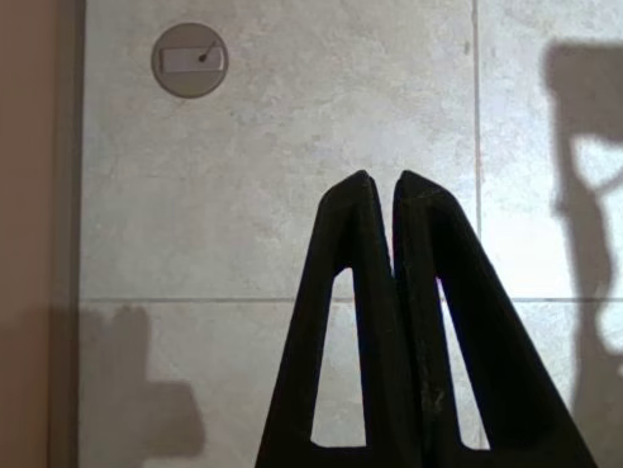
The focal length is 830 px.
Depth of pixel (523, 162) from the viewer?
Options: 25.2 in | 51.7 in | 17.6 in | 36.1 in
25.2 in
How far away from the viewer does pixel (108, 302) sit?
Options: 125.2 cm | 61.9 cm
61.9 cm
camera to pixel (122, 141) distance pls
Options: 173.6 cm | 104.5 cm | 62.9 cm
62.9 cm
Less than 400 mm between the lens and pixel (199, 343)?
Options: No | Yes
No
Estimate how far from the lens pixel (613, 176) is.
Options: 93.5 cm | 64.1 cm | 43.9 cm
64.1 cm
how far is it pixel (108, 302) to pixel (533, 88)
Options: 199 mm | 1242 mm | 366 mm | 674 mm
366 mm
